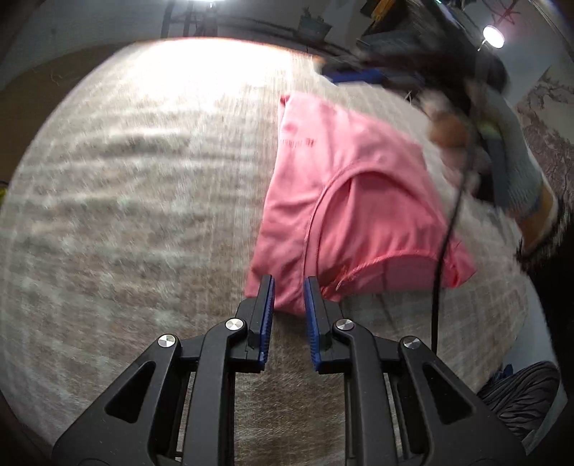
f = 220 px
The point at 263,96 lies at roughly 23.3 cm from the camera.
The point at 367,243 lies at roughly 14.6 cm from the camera.
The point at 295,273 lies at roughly 12.8 cm from the camera.
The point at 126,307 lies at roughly 10.5 cm from the camera.
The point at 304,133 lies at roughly 18.4 cm from the camera.
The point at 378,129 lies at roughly 20.7 cm from the camera.
